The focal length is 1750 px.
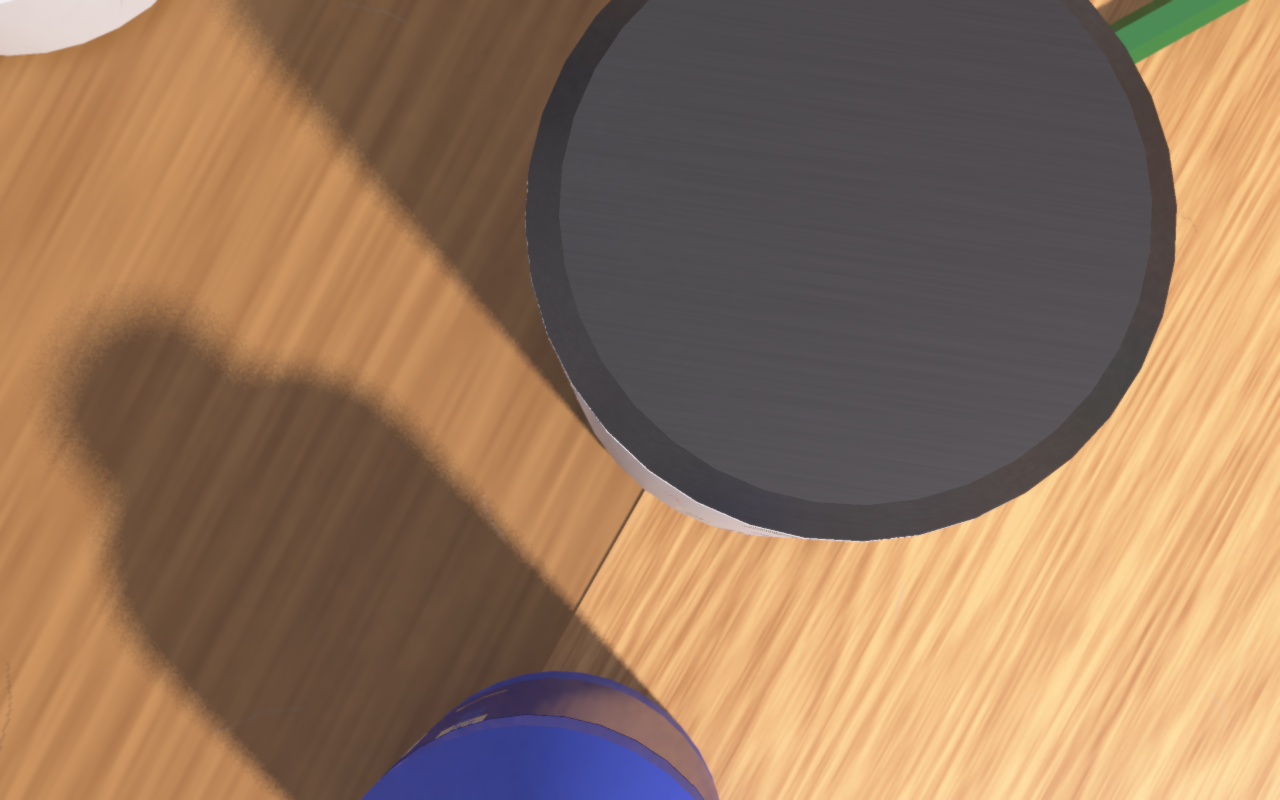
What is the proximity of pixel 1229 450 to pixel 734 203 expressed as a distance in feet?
0.476

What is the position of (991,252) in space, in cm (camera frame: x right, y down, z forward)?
(3.9, -1.6, 19.4)

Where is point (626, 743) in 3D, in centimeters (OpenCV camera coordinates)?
(-0.2, 4.4, 22.2)

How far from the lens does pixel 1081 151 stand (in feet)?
0.639

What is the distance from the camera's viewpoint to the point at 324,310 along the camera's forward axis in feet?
1.000

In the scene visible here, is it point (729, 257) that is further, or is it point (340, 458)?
point (340, 458)

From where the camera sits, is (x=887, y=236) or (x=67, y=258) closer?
(x=887, y=236)

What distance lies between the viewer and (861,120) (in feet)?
0.640

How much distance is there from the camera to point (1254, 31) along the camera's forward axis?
12.12 inches

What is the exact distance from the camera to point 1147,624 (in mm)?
300

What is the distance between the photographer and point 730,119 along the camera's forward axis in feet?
0.640

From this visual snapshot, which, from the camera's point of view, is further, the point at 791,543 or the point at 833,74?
the point at 791,543

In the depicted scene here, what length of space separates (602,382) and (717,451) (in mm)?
15

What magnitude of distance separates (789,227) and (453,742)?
77 millimetres

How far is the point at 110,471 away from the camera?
0.303m

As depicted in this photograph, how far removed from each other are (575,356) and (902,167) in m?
0.042

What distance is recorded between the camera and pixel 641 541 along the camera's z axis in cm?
30.1

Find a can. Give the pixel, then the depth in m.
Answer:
(849, 251), 0.194 m
